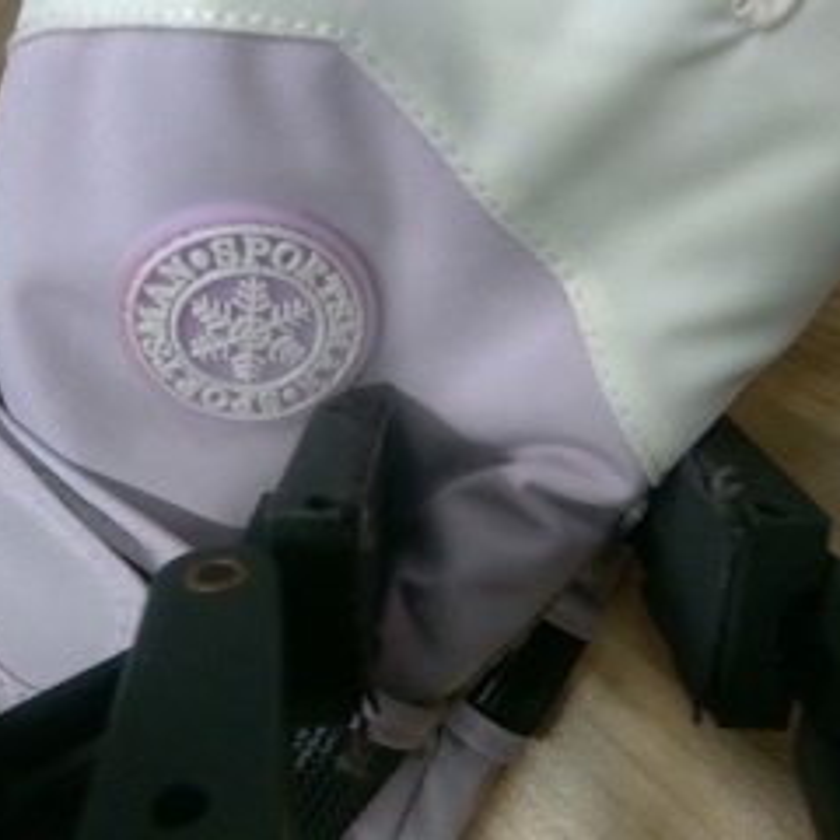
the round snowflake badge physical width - 3 cm
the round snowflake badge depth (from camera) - 9 cm
